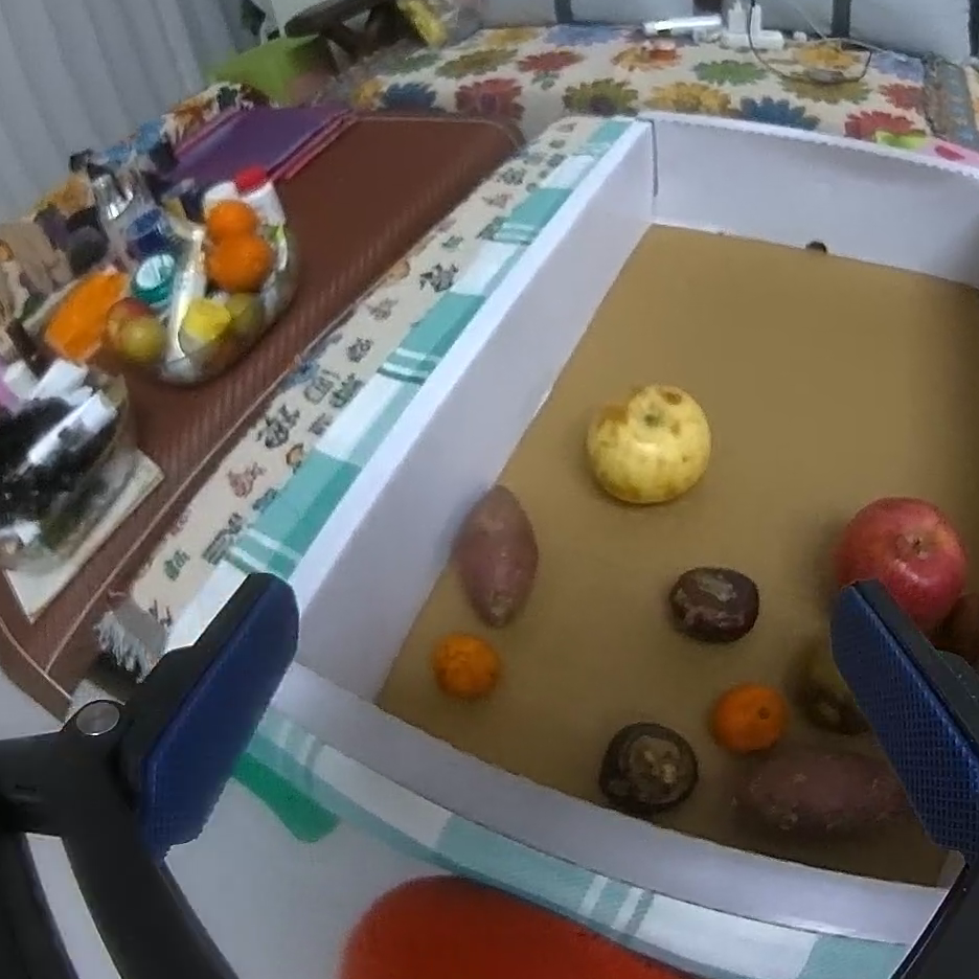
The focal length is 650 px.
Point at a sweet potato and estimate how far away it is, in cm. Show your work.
Pixel: (496, 555)
Endpoints: (457, 571), (535, 542)
Apparent size = sqrt((535 - 457)^2 + (571 - 542)^2) = 83 px
Actual size ≈ 4.2 cm
Depth = focal length * actual size / apparent size = 650 * 4.2 / 83 = 32.9 cm
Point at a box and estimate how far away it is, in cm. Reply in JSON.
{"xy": [885, 206], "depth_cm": 44.5}
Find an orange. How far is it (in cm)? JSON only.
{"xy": [752, 716], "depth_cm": 24.7}
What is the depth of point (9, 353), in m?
0.587
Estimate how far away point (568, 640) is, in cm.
30.4
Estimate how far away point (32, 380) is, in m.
0.566
